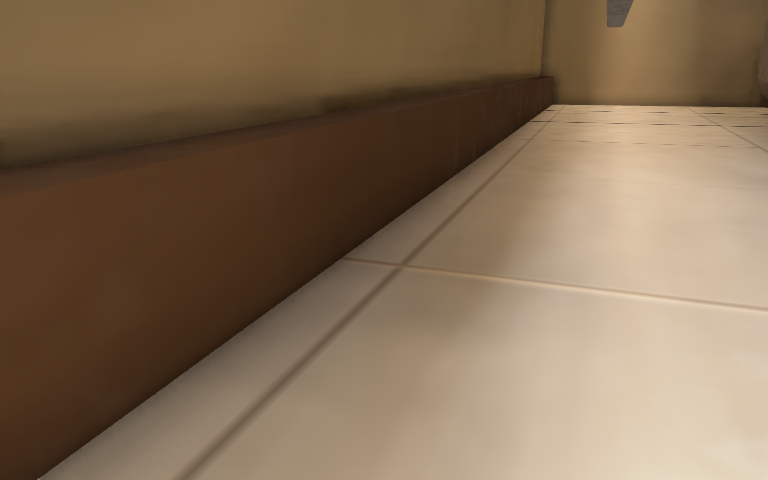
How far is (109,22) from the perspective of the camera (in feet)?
0.869

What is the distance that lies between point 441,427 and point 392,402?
1.03 inches

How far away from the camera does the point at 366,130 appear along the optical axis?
17.39 inches

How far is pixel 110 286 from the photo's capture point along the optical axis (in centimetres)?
21.8

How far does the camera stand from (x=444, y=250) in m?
0.436

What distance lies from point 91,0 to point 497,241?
324 mm

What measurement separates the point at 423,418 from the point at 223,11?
0.268 metres

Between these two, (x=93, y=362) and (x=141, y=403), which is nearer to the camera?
(x=93, y=362)

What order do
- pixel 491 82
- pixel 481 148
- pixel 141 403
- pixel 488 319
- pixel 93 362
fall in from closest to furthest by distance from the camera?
pixel 93 362
pixel 141 403
pixel 488 319
pixel 481 148
pixel 491 82

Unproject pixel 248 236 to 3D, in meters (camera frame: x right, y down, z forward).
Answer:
(-0.074, -0.002, 0.303)

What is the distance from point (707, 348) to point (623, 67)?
1879 millimetres

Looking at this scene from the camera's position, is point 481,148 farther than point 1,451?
Yes

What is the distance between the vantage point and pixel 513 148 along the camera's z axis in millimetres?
968

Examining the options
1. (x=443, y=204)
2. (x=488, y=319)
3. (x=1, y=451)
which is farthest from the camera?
(x=443, y=204)

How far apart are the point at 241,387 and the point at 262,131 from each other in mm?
166

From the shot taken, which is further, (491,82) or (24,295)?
(491,82)

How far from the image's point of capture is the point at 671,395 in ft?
0.796

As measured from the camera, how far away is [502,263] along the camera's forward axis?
0.406m

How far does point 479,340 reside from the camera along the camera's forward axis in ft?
0.960

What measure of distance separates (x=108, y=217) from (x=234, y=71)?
17.5 cm

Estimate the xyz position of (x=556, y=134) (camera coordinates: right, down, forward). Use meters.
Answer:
(0.359, -0.220, 1.157)

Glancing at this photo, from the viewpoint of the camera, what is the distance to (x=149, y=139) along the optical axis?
29.6 centimetres

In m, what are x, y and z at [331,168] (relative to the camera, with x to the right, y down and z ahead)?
(-0.037, -0.050, 0.390)
